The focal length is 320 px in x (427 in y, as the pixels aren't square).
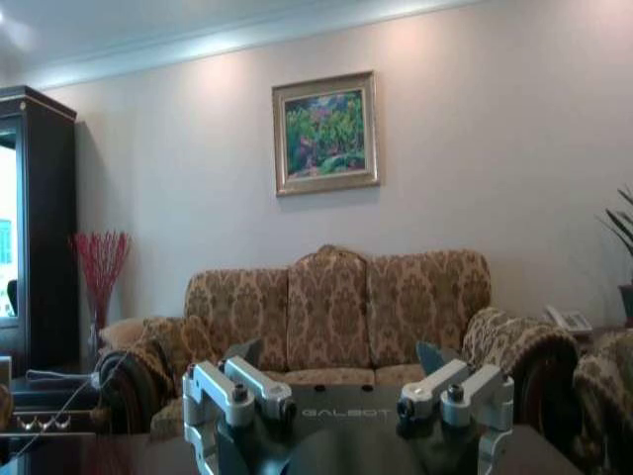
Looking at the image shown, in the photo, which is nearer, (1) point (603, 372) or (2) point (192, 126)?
(1) point (603, 372)

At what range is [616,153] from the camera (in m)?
2.125

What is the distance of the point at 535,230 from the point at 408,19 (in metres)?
1.453

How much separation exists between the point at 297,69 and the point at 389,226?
116.1 cm

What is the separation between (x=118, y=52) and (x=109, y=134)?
0.543 m

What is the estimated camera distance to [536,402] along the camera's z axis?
1.306 meters

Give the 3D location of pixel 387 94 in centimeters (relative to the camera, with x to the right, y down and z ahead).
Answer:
(51.0, -82.5, 239.3)

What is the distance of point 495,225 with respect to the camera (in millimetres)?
2238

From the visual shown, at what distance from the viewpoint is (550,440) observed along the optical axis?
1.323 meters

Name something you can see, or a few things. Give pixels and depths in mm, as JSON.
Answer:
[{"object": "framed painting", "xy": [324, 133], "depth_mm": 2445}]

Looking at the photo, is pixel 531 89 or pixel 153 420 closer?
pixel 153 420

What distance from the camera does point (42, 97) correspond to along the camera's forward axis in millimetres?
2524

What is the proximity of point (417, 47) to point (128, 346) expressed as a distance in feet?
7.863

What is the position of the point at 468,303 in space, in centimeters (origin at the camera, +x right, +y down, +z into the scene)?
(89.5, 27.5, 191.4)

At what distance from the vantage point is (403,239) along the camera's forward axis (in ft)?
7.651

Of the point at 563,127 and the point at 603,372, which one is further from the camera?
the point at 563,127

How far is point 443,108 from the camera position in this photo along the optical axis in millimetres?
2319

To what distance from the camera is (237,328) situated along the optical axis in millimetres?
2112
